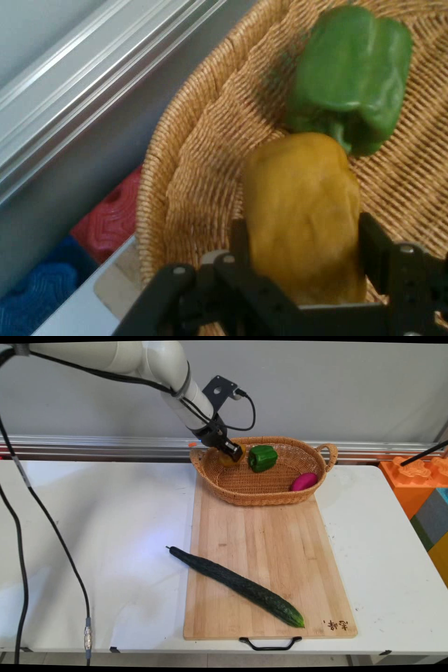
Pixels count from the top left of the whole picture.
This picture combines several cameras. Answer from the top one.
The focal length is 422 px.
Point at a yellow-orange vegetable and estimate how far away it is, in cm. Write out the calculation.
Location: (304, 217)
Edge pixels: (246, 224), (359, 216)
Size in the image = sqrt((359 - 246)^2 + (224 - 216)^2) = 113 px
Real size: about 4.6 cm
Distance = focal length * real size / size in the image = 422 * 4.6 / 113 = 17.2 cm
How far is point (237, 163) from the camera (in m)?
0.279
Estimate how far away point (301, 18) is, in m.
0.284
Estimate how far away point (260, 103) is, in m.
0.287
